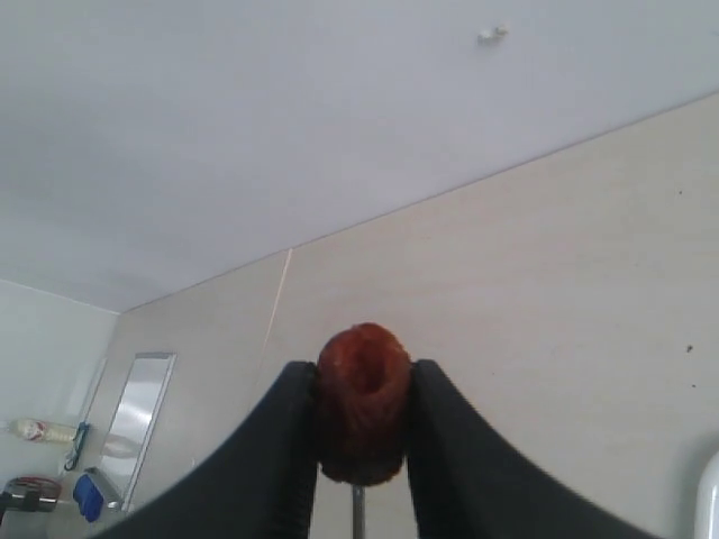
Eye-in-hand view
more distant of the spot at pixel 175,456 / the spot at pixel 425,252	the spot at pixel 175,456
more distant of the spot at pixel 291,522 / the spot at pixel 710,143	the spot at pixel 710,143
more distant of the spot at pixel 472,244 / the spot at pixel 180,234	the spot at pixel 180,234
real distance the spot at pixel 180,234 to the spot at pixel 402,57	23.2 inches
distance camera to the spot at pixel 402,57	14.7 inches
